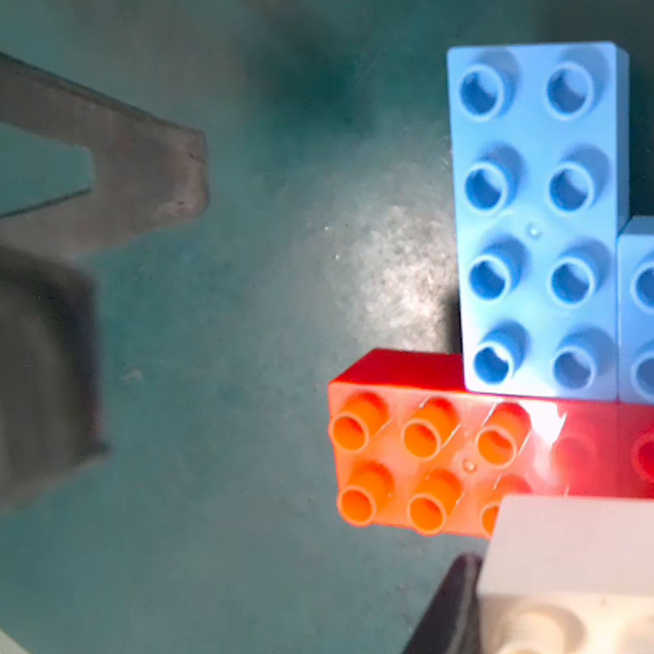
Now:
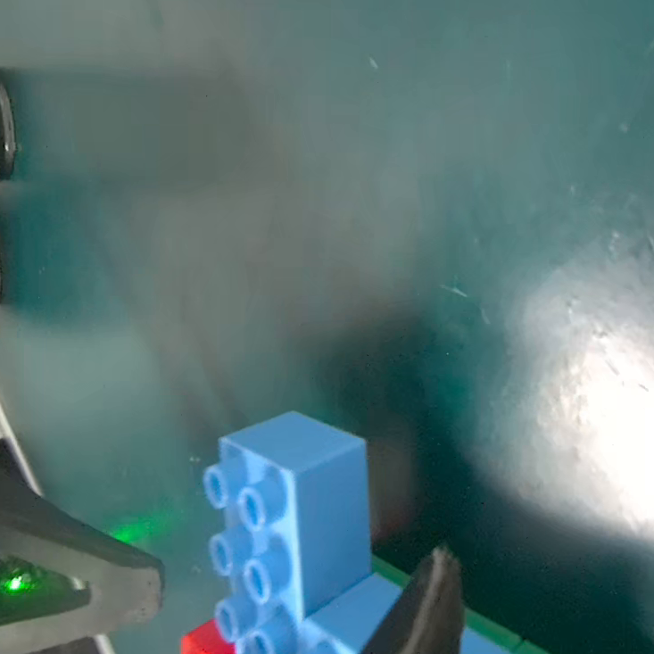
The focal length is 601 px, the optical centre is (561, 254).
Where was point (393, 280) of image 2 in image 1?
out of view
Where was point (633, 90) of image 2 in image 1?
out of view
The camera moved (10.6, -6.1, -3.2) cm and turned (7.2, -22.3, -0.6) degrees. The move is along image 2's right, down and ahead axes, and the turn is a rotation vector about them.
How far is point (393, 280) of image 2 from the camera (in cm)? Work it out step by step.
In image 1: out of view, so can't triangulate
Depth ≈ 17.1 cm
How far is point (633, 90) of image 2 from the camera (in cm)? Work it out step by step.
In image 1: out of view, so can't triangulate
Depth ≈ 12.6 cm
